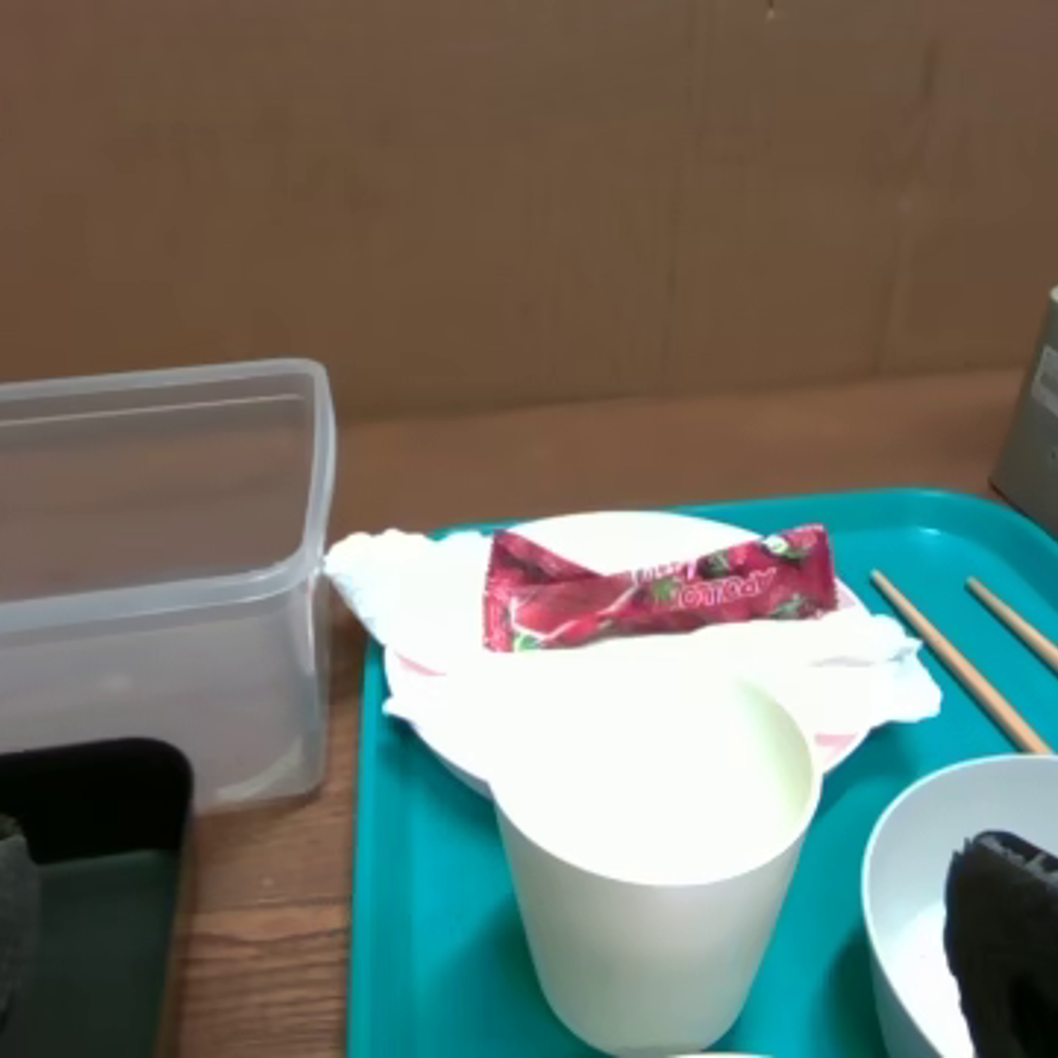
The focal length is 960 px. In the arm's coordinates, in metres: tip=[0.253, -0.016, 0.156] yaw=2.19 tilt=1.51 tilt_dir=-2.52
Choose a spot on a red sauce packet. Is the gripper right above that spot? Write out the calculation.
Red sauce packet: at (556, 606)
Spot straight below the gripper: below the image
Gap right in the image ≈ 0.018 m
Gap up in the image ≈ 0.241 m
Image right, in the arm's axes = (cos(yaw), sin(yaw)) = (cos(2.19), sin(2.19)) = (-0.580, 0.814)
Image up, in the arm's axes = (-sin(yaw), cos(yaw)) = (-0.814, -0.580)
Move = gap right * image right + gap up * image up = 0.018 * (-0.580, 0.814) + 0.241 * (-0.814, -0.580) = (-0.207, -0.125) m
Target = tip + move = (0.253, -0.016) + (-0.207, -0.125) = (0.046, -0.141) m
Length of the move = sqrt((-0.207)^2 + (-0.125)^2) = 0.242 m
Lined up (within 0.02 m)? 0.242 >= 0.02, so no
